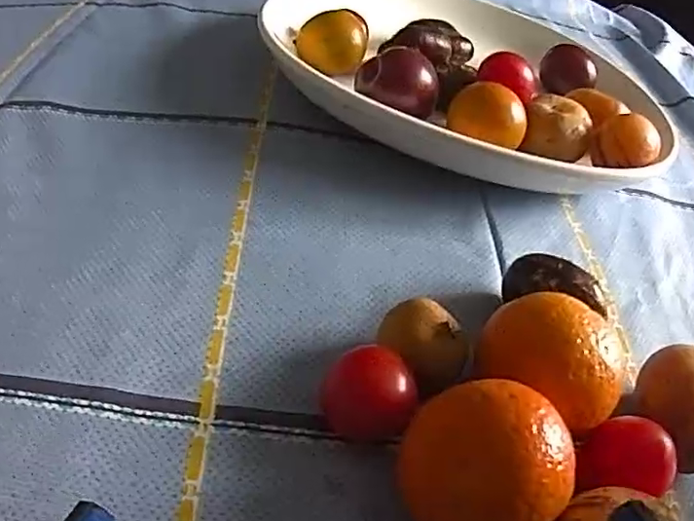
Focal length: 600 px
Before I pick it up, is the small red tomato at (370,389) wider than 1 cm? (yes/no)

Yes

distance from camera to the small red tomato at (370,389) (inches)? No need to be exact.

Roughly 6 in.

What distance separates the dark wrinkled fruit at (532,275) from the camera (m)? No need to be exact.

The depth is 0.20 m.

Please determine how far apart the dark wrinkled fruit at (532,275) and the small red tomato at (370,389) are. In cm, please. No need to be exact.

~8 cm

